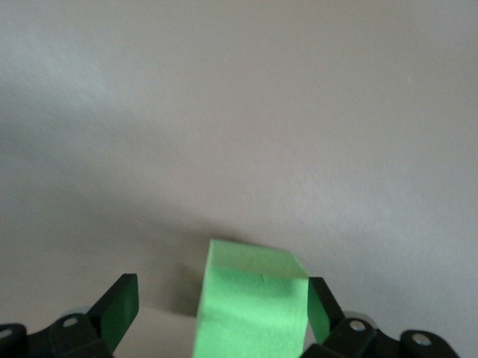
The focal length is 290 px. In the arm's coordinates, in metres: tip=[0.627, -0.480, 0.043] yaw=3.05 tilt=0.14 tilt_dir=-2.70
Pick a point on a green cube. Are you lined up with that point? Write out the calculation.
Green cube: at (250, 306)
Going straight down, the gripper lands at: (223, 291)
Offset right in the picture ≈ 0.013 m
Offset up in the picture ≈ -0.003 m
Picture right, in the arm's axes = (cos(yaw), sin(yaw)) = (cos(3.05), sin(3.05)) = (-0.996, 0.091)
Picture up, in the arm's axes = (-sin(yaw), cos(yaw)) = (-0.091, -0.996)
Move = offset right × picture right + offset up × picture up = 0.013 × (-0.996, 0.091) + (-0.003) × (-0.091, -0.996) = (-0.013, 0.004) m
New position = tip + move = (0.627, -0.480) + (-0.013, 0.004) = (0.614, -0.476) m
Length of the move = √((-0.013)² + 0.004²) = 0.014 m
Lined up (within 0.02 m)? 0.014 < 0.02, so yes
